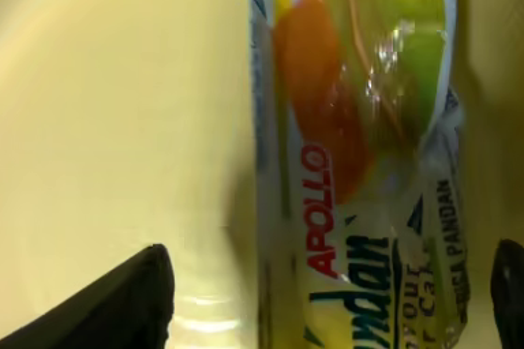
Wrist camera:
If the camera turned away from the pale-yellow plate at x=71, y=127 by mistake, from which edge of the view would the pale-yellow plate at x=71, y=127 leave, right or left?
A: right
B: left

B

Scanning this image right to left, as in Arabic, would you reach the pale-yellow plate at x=71, y=127 before or after the centre?
A: before
B: after

B

